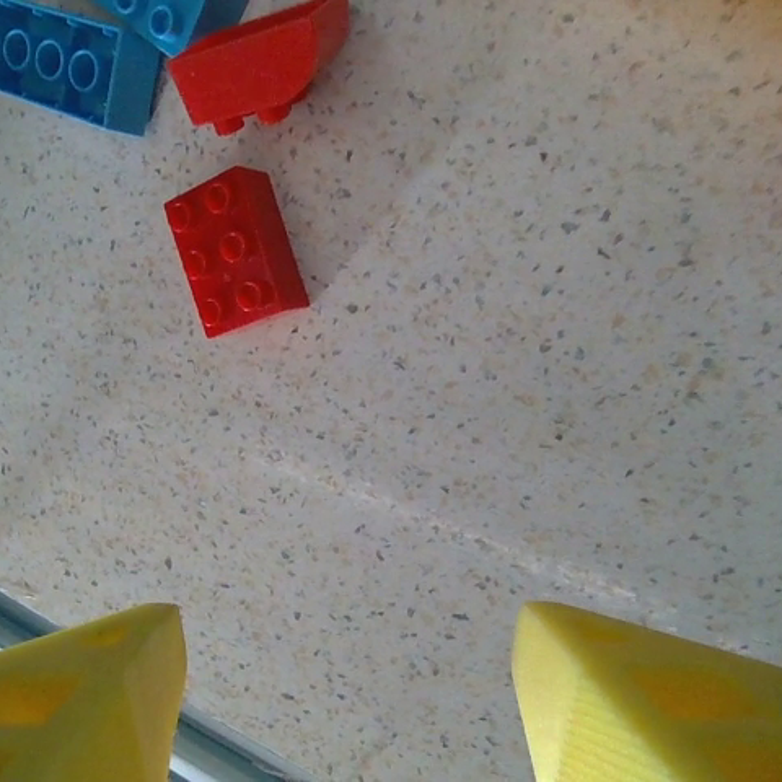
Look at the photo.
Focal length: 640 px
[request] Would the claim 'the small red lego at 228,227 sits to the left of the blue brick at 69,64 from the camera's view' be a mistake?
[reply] yes
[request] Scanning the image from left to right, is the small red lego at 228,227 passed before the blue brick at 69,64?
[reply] no
